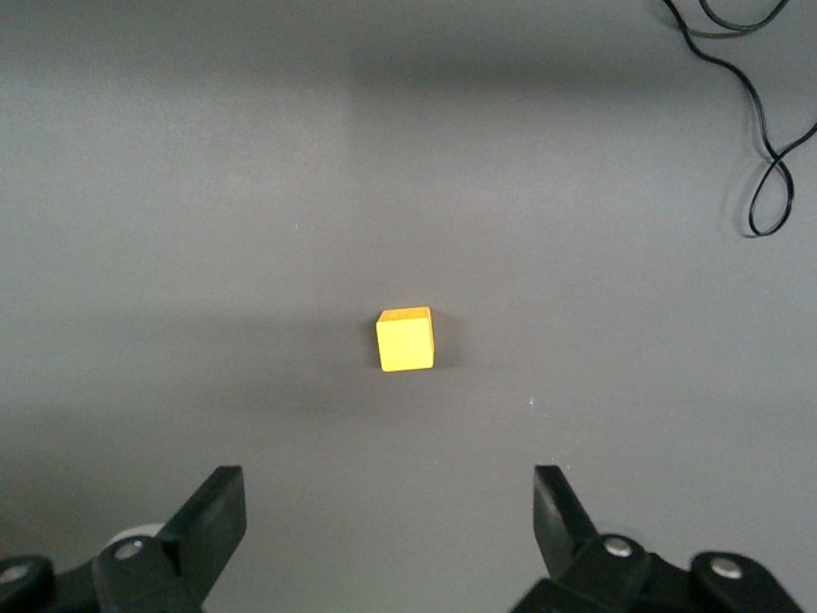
Question: how wide would u say the block is
[millimetres] Roughly is fine.
Answer: I'd say 56 mm.

Question: Camera-to-block range in millimetres? Roughly is fine.
Answer: Estimated at 477 mm.

